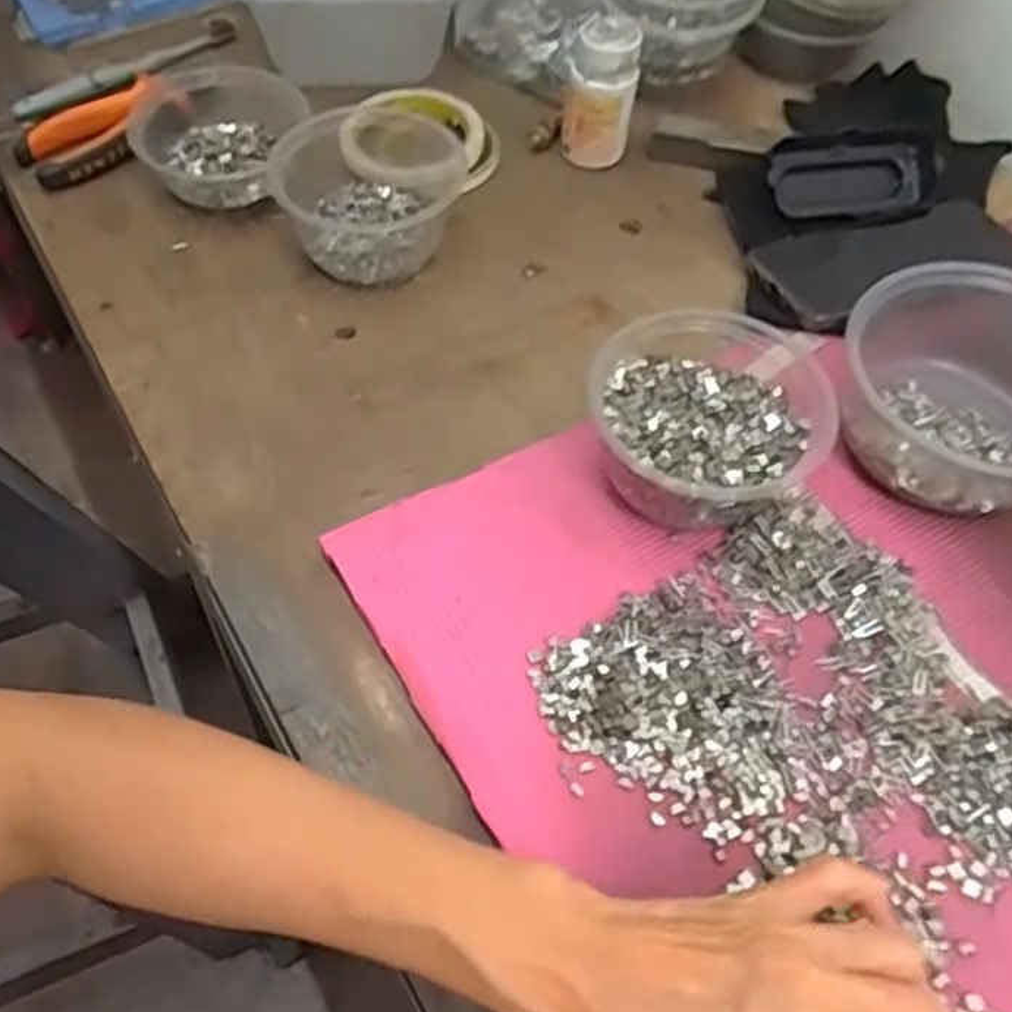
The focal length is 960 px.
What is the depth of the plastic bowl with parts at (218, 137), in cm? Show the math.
Edge pixels: (133, 117), (310, 116)
Real size ≈ 11.7 cm
Size in the image = sqrt((310 - 133)^2 + (117 - 116)^2) = 177 px
Distance from the camera = focal length * real size / size in the image = 960 * 11.7 / 177 = 63.5 cm
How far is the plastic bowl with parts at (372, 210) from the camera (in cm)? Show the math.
Edge pixels: (266, 177), (465, 177)
Real size ≈ 12.4 cm
Size in the image = 465 - 266 = 199 px
Distance from the camera = focal length * real size / size in the image = 960 * 12.4 / 199 = 59.8 cm
